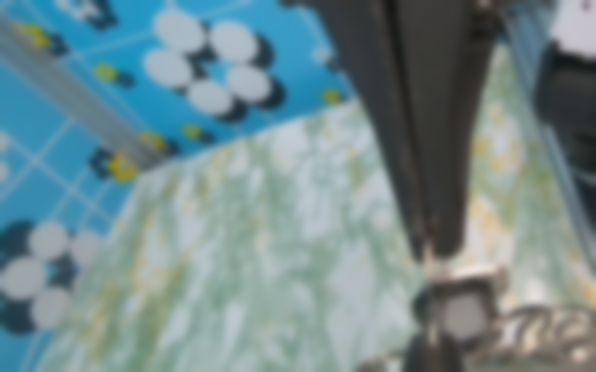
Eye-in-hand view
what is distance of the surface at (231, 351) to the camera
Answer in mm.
approximately 537 millimetres
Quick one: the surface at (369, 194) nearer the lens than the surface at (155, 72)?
yes
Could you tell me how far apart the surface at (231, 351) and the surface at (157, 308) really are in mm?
approximately 157 millimetres
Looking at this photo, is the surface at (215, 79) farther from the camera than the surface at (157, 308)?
yes
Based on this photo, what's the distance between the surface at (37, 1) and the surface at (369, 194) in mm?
approximately 572 millimetres
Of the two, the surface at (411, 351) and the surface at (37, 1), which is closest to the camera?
the surface at (411, 351)
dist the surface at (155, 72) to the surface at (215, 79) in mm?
approximately 95 millimetres
